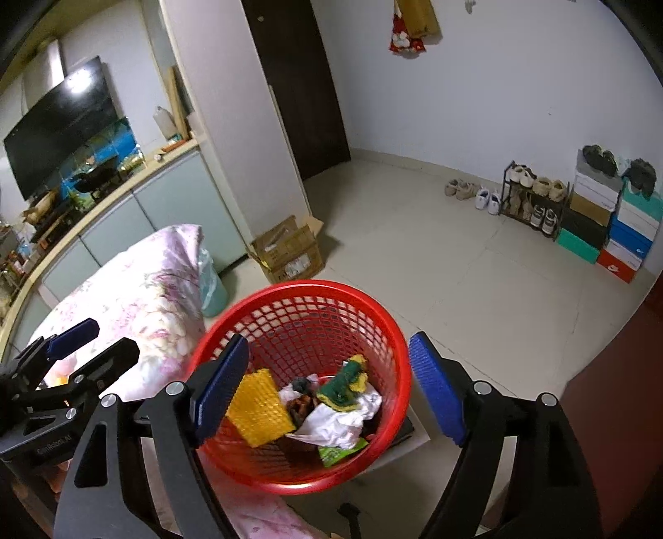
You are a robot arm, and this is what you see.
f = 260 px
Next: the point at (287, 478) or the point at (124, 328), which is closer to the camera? the point at (287, 478)
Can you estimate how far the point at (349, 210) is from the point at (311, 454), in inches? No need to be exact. 59 in
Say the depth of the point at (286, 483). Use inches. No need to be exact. 5 in
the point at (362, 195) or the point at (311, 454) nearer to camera the point at (311, 454)
